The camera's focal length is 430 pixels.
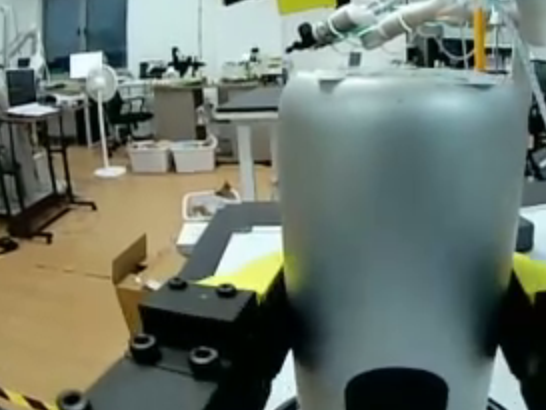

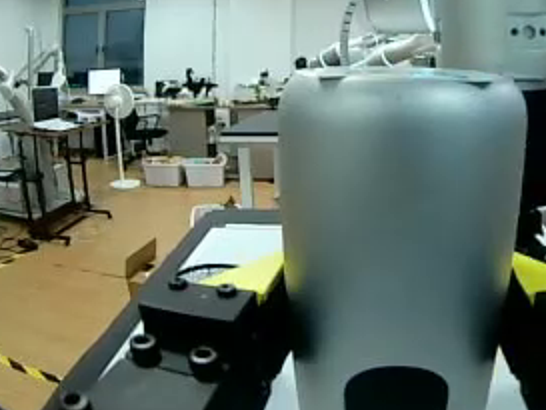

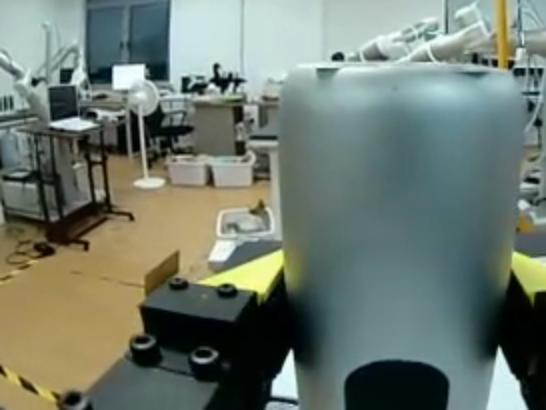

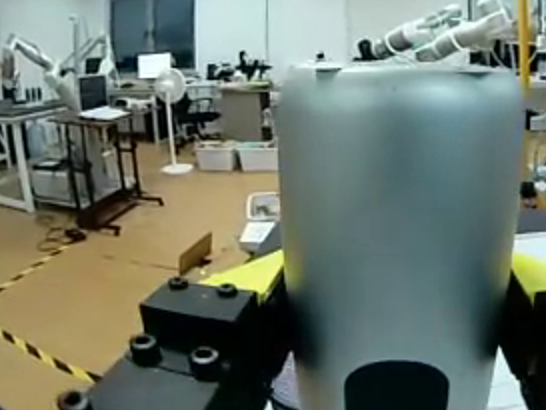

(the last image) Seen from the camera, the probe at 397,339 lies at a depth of 0.08 m.
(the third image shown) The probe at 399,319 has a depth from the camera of 0.08 m.
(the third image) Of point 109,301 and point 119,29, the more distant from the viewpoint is point 119,29.
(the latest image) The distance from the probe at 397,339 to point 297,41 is 5.20 m.
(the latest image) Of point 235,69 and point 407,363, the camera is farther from point 235,69.
